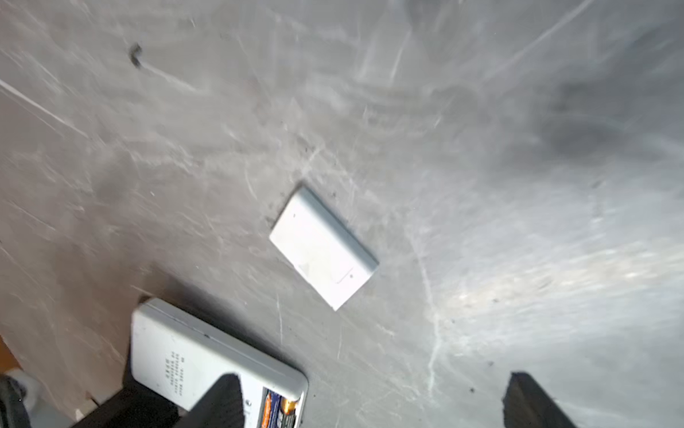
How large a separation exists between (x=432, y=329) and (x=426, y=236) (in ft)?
0.148

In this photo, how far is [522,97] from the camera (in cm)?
11.9

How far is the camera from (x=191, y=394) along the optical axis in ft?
0.949

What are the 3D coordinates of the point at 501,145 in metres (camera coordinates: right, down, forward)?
(0.056, -0.023, 0.129)

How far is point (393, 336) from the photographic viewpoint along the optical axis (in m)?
0.195

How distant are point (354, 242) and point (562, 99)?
10.3 cm

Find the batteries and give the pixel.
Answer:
[277, 415]

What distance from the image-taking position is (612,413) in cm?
14.9

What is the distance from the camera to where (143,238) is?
286 millimetres

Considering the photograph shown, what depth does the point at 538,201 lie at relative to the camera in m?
0.131

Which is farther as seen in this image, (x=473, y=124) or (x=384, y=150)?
(x=384, y=150)

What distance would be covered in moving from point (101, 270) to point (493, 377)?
12.45 inches

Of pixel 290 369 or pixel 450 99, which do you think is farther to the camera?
pixel 290 369

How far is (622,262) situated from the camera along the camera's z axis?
12.4 centimetres

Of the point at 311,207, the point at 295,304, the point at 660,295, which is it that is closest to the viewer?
the point at 660,295

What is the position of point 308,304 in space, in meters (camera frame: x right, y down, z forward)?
(-0.017, 0.045, 0.220)

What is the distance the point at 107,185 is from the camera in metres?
0.284

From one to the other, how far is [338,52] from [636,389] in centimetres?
16.3
